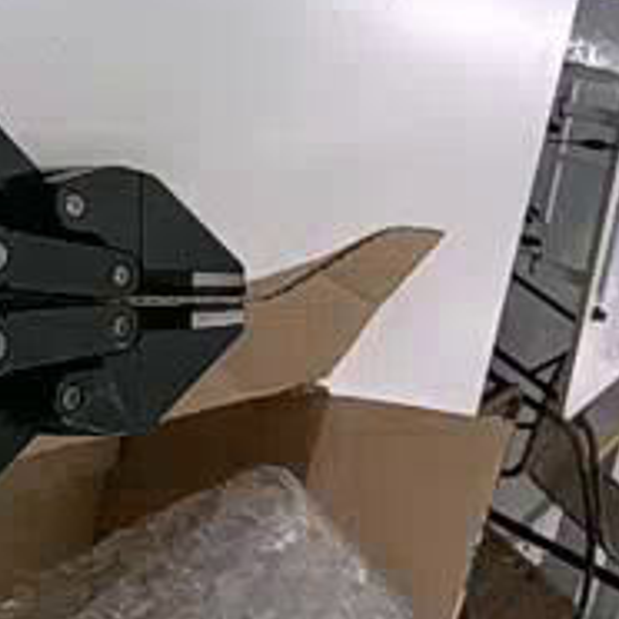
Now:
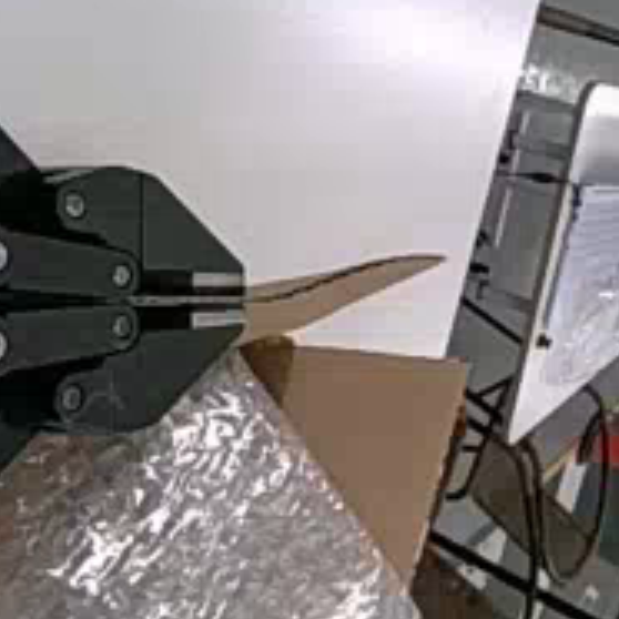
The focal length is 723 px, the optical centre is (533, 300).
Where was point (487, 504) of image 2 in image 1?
[542, 480]
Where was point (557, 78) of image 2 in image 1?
[606, 49]
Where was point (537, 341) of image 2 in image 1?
[592, 314]
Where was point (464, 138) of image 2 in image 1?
[514, 93]
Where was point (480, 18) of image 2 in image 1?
out of view
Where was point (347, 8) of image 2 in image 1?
out of view
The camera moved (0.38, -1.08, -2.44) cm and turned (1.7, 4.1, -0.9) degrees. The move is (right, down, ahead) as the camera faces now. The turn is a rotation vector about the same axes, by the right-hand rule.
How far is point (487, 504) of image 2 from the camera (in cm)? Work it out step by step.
Match in image 1: (542, 480)
Lens distortion: small
With the camera's turn undone = (542, 480) rotated by (-1.7, -4.1, 0.9) degrees = (487, 503)
Disparity in y = 503 − 504 = -1 px, too small to triangulate
Depth ≈ 206.5 cm
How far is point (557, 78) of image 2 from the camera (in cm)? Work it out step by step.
Match in image 1: (606, 49)
Lens distortion: small
With the camera's turn undone = (606, 49) rotated by (-1.7, -4.1, 0.9) degrees = (557, 75)
Disparity in y = 75 − 78 = -3 px, too small to triangulate
Depth ≈ 290.8 cm
